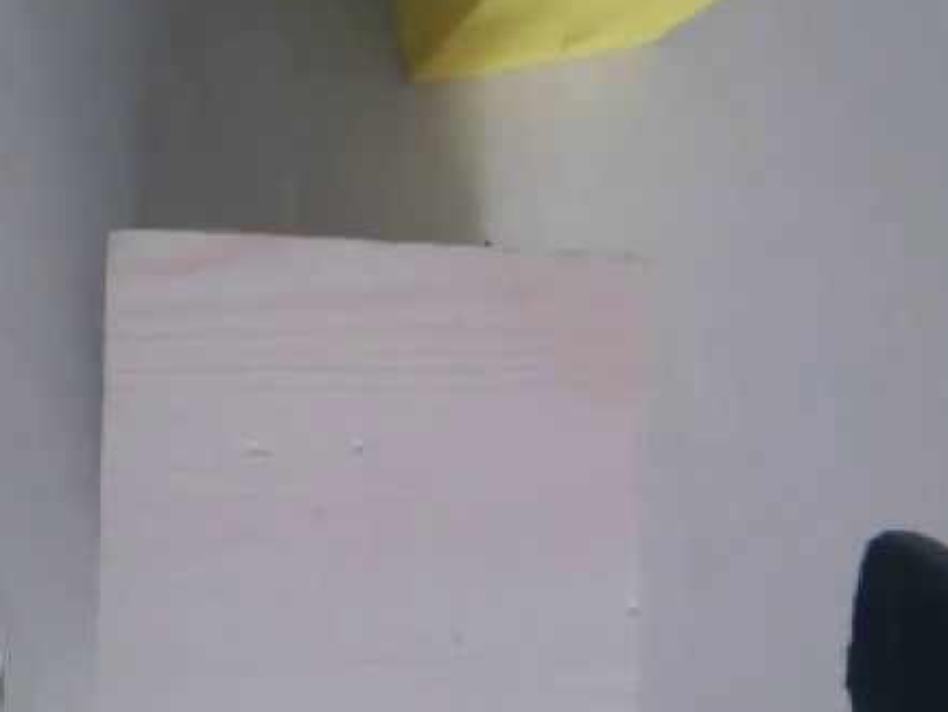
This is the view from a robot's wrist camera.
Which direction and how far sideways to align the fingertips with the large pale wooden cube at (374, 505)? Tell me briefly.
Estimate: 7 mm to the left.

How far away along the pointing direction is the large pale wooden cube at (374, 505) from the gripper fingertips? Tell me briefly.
Still 41 mm.

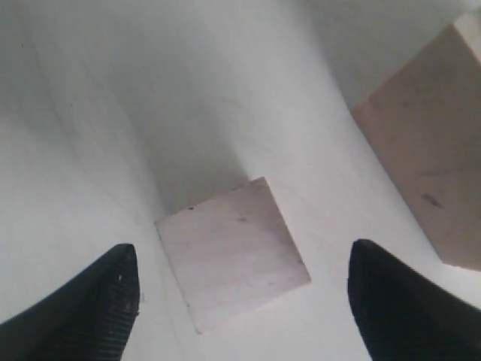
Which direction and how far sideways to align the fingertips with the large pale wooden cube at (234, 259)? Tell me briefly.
Estimate: 3 mm to the left.

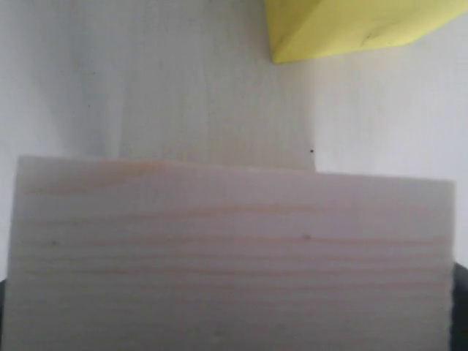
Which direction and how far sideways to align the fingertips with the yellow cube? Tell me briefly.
Estimate: 21 mm to the right.

